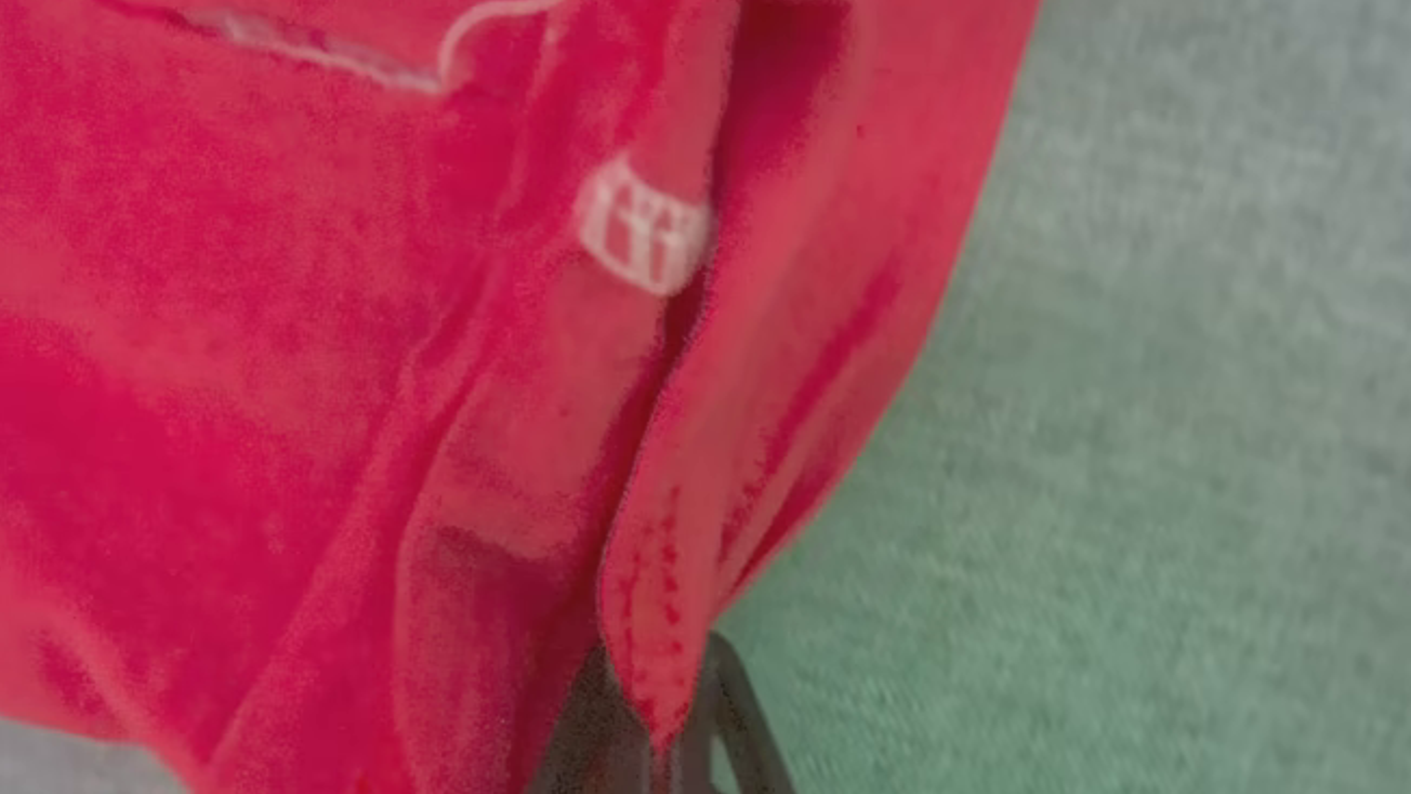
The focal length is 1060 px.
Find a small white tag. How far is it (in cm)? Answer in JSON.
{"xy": [639, 228], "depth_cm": 8.3}
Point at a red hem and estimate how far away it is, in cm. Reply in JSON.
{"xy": [658, 645], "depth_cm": 8.5}
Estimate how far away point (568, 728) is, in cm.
8.3
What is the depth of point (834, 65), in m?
0.083
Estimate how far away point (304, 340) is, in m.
0.095
